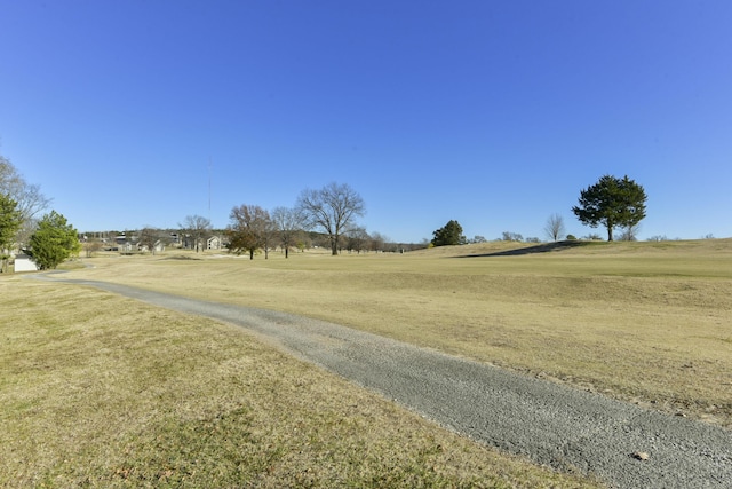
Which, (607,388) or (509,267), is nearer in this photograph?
(607,388)

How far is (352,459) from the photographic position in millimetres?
3553

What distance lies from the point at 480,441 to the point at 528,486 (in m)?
0.85

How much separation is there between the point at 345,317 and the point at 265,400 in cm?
696

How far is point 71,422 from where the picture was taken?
4457mm

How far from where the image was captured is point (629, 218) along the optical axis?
184 ft

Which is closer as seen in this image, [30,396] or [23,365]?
[30,396]

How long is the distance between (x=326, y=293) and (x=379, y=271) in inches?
298

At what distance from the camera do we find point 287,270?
102ft

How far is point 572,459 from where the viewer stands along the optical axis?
11.8ft

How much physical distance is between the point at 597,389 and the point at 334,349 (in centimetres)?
469

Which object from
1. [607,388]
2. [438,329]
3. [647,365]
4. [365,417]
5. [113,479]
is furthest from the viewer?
[438,329]

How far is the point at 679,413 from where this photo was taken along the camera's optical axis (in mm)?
4617

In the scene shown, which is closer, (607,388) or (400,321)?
(607,388)

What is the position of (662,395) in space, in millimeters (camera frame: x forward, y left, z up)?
(5188, -4067, -2069)

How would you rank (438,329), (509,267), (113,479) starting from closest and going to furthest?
1. (113,479)
2. (438,329)
3. (509,267)

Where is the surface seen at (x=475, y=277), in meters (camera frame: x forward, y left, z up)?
(21.17, -6.11, -1.86)

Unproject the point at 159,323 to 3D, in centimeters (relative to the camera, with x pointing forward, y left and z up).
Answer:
(1009, 550, -210)

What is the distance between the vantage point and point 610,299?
15.4 metres

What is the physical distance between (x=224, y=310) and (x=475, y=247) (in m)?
67.0

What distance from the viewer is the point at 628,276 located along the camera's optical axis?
1823cm

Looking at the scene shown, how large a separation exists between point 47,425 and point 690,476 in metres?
6.56

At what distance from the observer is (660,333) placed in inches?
363
